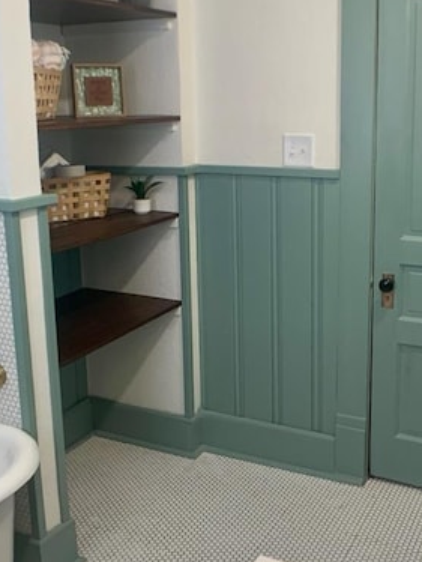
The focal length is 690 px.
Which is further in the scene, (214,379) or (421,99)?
(214,379)

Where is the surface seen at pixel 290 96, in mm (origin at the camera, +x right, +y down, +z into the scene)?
(296, -683, 2504)

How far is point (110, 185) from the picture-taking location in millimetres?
2831

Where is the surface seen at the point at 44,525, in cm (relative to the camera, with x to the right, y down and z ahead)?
(-51, 74, 219)

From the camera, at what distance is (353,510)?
2561mm

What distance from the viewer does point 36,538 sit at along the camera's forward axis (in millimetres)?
2175

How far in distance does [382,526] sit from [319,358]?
636mm

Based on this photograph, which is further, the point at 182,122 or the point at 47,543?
the point at 182,122

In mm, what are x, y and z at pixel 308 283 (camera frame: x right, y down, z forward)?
(377, 6, 2634)

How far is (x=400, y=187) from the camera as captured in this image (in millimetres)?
2410

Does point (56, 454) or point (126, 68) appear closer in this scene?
point (56, 454)

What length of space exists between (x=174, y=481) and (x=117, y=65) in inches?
64.9

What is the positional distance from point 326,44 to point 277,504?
1.70 metres

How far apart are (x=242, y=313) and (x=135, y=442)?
31.3 inches

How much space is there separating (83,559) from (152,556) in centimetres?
22

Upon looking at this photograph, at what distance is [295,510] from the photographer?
2579 mm

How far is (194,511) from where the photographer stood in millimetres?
2595

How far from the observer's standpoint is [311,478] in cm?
278

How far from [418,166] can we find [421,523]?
4.15 feet

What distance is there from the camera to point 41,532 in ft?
7.14

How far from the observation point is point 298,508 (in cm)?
259
